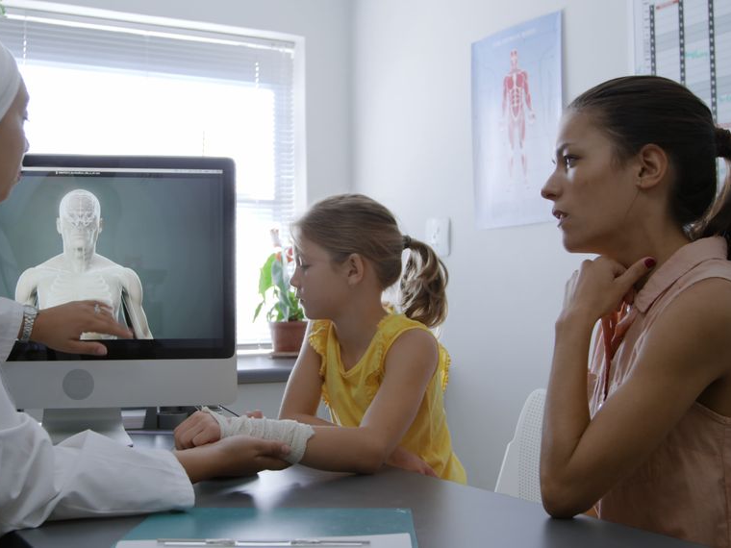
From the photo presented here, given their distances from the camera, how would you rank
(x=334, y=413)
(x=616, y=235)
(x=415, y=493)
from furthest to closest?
(x=334, y=413), (x=616, y=235), (x=415, y=493)

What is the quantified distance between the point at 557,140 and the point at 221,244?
0.62 m

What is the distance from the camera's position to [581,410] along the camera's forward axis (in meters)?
1.02

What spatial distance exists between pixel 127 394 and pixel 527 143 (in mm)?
1537

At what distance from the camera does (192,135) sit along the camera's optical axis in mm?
3187

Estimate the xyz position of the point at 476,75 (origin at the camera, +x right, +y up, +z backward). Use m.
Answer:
(0.36, 0.65, -2.67)

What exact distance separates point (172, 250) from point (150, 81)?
73.4 inches

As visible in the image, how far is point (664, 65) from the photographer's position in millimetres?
2067

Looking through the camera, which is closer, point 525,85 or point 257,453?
point 257,453

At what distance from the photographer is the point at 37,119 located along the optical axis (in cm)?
292

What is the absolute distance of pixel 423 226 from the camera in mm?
2932

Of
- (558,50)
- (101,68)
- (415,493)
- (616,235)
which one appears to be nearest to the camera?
(415,493)

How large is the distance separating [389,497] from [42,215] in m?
0.86

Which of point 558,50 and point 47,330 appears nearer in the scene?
point 47,330

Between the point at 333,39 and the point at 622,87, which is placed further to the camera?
the point at 333,39

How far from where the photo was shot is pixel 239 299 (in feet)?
10.6

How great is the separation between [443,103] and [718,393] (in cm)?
196

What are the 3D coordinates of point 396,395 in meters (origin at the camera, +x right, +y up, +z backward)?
(0.05, -0.21, -1.36)

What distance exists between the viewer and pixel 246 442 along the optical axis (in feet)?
3.41

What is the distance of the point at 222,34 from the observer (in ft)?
10.5

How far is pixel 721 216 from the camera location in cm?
116

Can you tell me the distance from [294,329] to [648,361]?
1.94m

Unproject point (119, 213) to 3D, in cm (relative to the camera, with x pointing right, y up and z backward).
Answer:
(-45, 11, -144)
